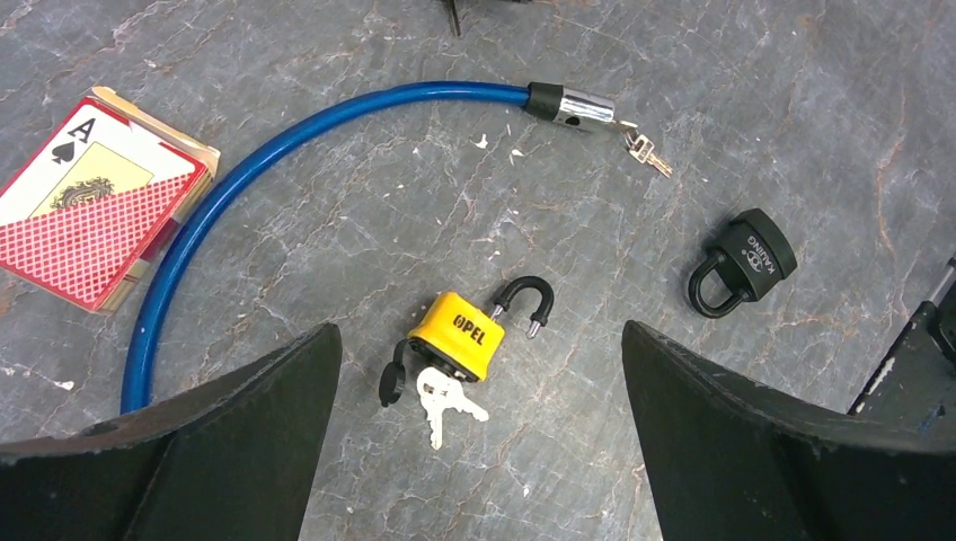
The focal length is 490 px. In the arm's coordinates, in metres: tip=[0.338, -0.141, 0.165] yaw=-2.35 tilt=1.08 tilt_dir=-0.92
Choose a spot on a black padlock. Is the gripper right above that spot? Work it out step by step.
Black padlock: pixel (751, 258)
Where the gripper would land: (420, 346)
Gap right in the image ≈ 0.242 m
Gap up in the image ≈ 0.063 m
Image right, in the arm's axes = (cos(yaw), sin(yaw)) = (cos(-2.35), sin(-2.35)) = (-0.703, -0.711)
Image up, in the arm's axes = (-sin(yaw), cos(yaw)) = (0.711, -0.703)
Move = gap right × image right + gap up × image up = 0.242 × (-0.703, -0.711) + 0.063 × (0.711, -0.703) = (-0.125, -0.216) m
Target = tip + move = (0.338, -0.141) + (-0.125, -0.216) = (0.213, -0.357) m
Distance to move = √((-0.125)² + (-0.216)²) = 0.250 m
Lined up (within 0.02 m)? 0.250 ≥ 0.02, so no
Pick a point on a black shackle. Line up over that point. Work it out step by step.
Black shackle: pixel (529, 282)
Where the gripper would land: (420, 346)
Gap right in the image ≈ 0.070 m
Gap up in the image ≈ 0.040 m
Image right, in the arm's axes = (cos(yaw), sin(yaw)) = (cos(-2.35), sin(-2.35)) = (-0.703, -0.711)
Image up, in the arm's axes = (-sin(yaw), cos(yaw)) = (0.711, -0.703)
Move = gap right × image right + gap up × image up = 0.070 × (-0.703, -0.711) + 0.040 × (0.711, -0.703) = (-0.021, -0.078) m
Target = tip + move = (0.338, -0.141) + (-0.021, -0.078) = (0.317, -0.219) m
Distance to move = √((-0.021)² + (-0.078)²) = 0.081 m
Lined up already (within 0.02 m)? 0.081 ≥ 0.02, so no
